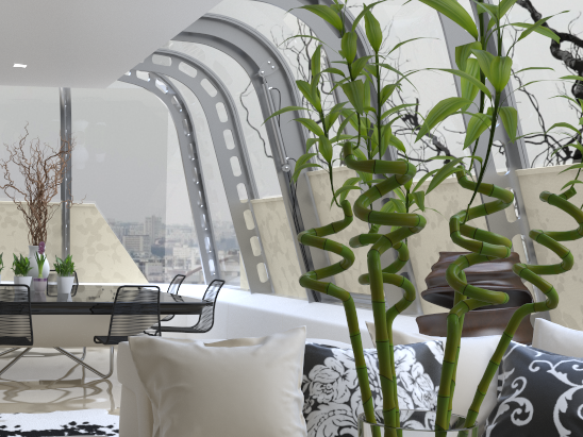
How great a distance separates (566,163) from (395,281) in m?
4.14

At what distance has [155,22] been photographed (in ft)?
23.3

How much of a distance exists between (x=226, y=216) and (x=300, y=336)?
26.6 ft

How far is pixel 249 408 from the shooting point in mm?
2901

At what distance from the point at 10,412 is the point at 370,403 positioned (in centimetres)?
550

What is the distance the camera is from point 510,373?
3342mm

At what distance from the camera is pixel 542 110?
18.5ft

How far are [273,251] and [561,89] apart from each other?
490 cm

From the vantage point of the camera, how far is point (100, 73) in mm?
9234

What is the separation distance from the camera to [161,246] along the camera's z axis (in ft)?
39.0

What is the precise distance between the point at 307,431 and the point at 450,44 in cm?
334

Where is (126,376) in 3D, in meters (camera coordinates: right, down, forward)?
(-0.62, 0.60, 3.50)

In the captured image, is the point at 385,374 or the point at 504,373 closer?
the point at 385,374

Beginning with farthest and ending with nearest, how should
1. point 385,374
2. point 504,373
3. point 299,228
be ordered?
point 299,228 → point 504,373 → point 385,374

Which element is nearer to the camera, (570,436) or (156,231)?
(570,436)

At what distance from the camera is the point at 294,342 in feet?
10.3

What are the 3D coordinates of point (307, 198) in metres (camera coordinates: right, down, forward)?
(0.15, -0.18, 8.67)

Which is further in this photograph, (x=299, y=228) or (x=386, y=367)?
(x=299, y=228)

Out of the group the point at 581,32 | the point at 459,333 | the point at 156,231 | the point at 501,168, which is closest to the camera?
the point at 459,333

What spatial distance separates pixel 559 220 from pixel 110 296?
419cm

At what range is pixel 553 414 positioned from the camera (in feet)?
10.2

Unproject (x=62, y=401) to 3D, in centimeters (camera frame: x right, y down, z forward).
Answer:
(-177, 141, 713)

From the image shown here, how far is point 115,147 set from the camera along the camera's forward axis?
11492 millimetres
